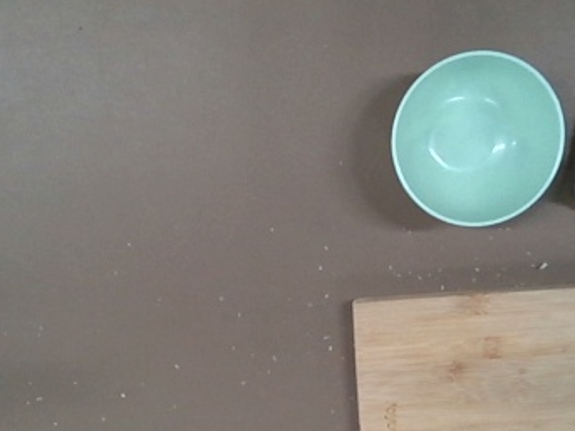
1. From the camera, how far is pixel (307,223) in cm? A rough figure will do. Answer in JSON.
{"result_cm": 52}
2. What's the camera depth reading for pixel (277,175) in cm? A rough figure will do. Answer in JSON.
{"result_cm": 52}
3. Camera-to-pixel (356,153) range in cm? A rough figure will do. Answer in JSON.
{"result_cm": 51}
